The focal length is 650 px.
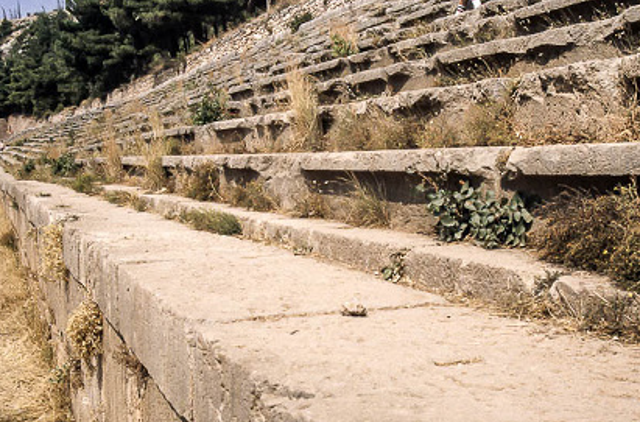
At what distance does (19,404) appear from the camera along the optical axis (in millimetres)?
4280

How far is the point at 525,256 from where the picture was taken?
2.53 meters

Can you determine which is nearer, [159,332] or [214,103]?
[159,332]

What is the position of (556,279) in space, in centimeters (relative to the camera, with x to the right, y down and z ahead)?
(77, 22, 219)

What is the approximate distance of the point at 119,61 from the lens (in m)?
30.3

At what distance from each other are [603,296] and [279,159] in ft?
9.03

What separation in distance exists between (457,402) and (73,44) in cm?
3425

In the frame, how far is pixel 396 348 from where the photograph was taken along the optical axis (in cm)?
181

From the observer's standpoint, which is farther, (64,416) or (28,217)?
(28,217)

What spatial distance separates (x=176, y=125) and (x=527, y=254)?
6850 millimetres

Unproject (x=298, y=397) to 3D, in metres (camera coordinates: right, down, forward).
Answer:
(-0.05, 0.41, 1.43)

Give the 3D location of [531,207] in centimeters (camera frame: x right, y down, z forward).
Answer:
(86, -1, 275)

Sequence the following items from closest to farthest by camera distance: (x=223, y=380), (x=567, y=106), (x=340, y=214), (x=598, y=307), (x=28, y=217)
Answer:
(x=223, y=380) → (x=598, y=307) → (x=567, y=106) → (x=340, y=214) → (x=28, y=217)

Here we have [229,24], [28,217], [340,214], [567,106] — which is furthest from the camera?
[229,24]

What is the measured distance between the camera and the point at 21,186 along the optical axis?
9047mm

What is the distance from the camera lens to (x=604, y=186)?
2.46 meters

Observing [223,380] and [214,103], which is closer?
[223,380]

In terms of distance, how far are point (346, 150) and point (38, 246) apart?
3.02 m

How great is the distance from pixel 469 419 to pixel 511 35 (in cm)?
391

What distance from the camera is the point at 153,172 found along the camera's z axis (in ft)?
21.6

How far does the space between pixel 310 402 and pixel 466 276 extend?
3.99ft

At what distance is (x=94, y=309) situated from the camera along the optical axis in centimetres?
320

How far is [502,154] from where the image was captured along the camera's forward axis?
280cm
